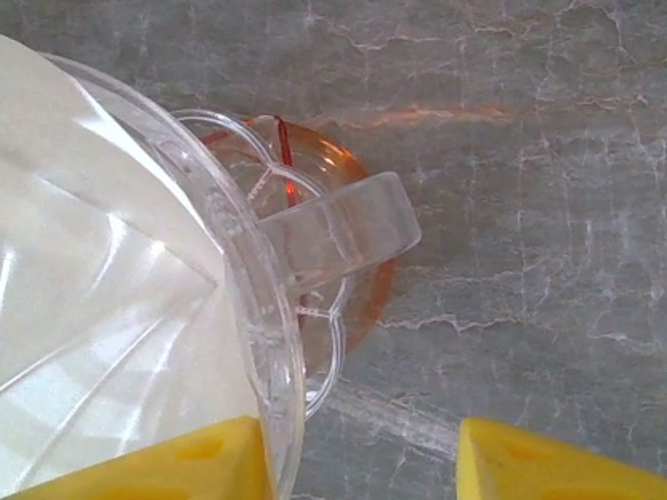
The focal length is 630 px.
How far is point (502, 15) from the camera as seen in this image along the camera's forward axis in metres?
0.236

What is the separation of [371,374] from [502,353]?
55 mm

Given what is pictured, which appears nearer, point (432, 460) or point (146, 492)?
point (146, 492)

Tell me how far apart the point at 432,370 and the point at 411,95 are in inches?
4.43

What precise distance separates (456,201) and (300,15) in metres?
0.099

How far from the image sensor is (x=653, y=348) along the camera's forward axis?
0.783 ft

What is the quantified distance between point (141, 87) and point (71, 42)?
39mm

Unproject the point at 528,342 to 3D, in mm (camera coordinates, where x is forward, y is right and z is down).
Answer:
(249, 78, 37)

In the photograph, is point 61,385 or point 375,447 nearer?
point 61,385

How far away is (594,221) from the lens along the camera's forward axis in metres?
0.238

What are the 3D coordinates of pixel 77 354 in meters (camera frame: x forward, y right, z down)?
(0.147, -0.058, 0.024)

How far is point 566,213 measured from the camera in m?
0.240

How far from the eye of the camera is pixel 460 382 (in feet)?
0.842

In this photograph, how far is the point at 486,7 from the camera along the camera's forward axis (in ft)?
0.776

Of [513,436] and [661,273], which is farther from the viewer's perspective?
[661,273]

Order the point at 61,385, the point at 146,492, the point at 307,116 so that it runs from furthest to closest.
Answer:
1. the point at 307,116
2. the point at 61,385
3. the point at 146,492

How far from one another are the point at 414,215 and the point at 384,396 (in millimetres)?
78

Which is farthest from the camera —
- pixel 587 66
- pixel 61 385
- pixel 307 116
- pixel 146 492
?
pixel 307 116

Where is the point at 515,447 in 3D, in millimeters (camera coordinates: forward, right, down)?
(80, 23, 25)

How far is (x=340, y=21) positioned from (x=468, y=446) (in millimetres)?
204

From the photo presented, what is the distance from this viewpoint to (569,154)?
0.237m

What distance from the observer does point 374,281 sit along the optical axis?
0.849 ft

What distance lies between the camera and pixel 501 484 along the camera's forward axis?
0.233ft
